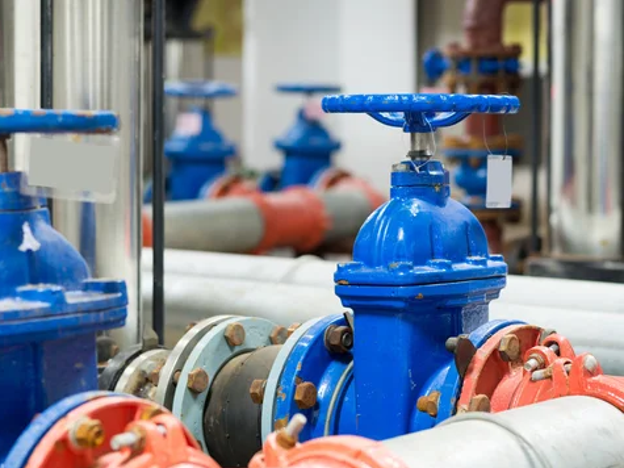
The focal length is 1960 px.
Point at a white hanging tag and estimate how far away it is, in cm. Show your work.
Position in the image: (74, 166)
Edges: (28, 164), (118, 168)
Size in the image = sqrt((118 - 28)^2 + (168 - 164)^2) = 90 px
Physical size: about 9.3 cm
Distance from the camera = focal length * physical size / size in the image = 1960 * 9.3 / 90 = 202.5 cm
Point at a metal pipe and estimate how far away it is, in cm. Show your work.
Position in the image: (264, 220)
Edges: (146, 235), (372, 209)
Size in the image = sqrt((372 - 146)^2 + (235 - 209)^2) = 227 px
Physical size: about 57.0 cm
Distance from the camera = focal length * physical size / size in the image = 1960 * 57.0 / 227 = 492.2 cm
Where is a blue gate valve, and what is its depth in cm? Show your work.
Position in the image: (406, 276)
Edges: (369, 437), (445, 95)
Size in the image = sqrt((445 - 369)^2 + (437 - 95)^2) = 350 px
Physical size: about 41.7 cm
Distance from the camera = focal length * physical size / size in the image = 1960 * 41.7 / 350 = 233.5 cm
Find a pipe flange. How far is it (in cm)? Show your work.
Position in the image: (212, 364)
Edges: (178, 417), (250, 317)
Size in the image = sqrt((250 - 178)^2 + (417 - 317)^2) = 123 px
Physical size: about 15.3 cm
Distance from the camera = focal length * physical size / size in the image = 1960 * 15.3 / 123 = 243.8 cm
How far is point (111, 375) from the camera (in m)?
2.47
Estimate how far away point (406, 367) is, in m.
2.32
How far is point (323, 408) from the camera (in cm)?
240.2
